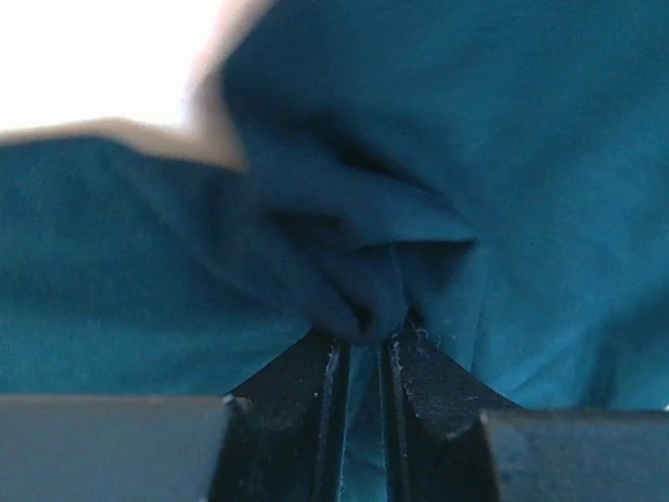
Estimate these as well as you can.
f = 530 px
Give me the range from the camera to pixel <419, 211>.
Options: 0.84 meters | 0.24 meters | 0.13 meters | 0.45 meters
0.13 meters
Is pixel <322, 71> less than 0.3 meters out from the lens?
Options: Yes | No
Yes
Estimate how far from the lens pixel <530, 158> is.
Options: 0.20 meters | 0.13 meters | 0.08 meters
0.13 meters
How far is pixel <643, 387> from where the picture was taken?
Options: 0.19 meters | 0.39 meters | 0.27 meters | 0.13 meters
0.19 meters
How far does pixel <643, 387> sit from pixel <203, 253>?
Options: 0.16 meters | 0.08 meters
0.16 meters
